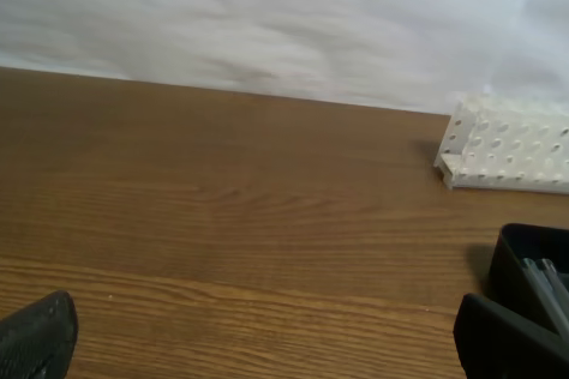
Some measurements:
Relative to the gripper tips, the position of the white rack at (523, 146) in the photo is higher.
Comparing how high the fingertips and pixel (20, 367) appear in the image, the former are higher.
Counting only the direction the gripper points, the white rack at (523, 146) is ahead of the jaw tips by 332mm.
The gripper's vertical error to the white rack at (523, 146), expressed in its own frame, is 88mm down.
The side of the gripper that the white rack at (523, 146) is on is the right.
